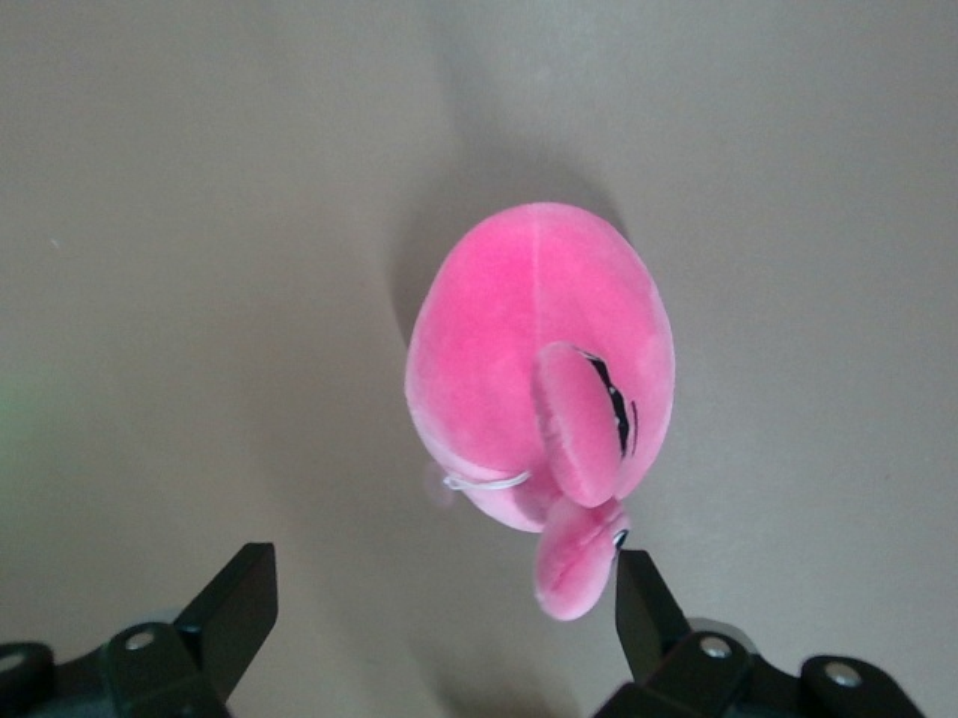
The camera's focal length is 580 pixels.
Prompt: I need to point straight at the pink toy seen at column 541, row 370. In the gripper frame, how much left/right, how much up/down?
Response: Right by 33 millimeters / up by 55 millimeters.

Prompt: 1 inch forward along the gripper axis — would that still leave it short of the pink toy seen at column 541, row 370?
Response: Yes.

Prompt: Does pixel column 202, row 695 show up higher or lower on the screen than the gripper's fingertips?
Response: Lower.

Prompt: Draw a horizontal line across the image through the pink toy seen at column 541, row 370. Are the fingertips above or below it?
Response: Below.

